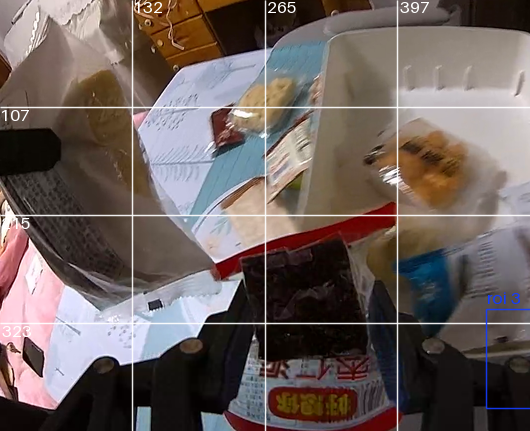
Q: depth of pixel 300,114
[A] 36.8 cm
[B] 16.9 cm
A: A
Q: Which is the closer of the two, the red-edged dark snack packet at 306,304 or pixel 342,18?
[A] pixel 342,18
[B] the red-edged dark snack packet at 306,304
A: B
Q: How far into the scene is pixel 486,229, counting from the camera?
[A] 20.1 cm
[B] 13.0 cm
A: A
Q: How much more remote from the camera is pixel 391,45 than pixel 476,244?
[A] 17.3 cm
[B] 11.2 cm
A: B
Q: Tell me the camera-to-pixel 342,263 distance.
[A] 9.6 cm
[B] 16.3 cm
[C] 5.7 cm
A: A
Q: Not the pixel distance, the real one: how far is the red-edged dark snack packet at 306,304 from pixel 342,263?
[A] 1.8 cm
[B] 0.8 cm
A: A
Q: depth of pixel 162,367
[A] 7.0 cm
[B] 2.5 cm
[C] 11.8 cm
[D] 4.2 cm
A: A
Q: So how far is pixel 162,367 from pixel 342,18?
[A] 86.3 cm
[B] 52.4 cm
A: B
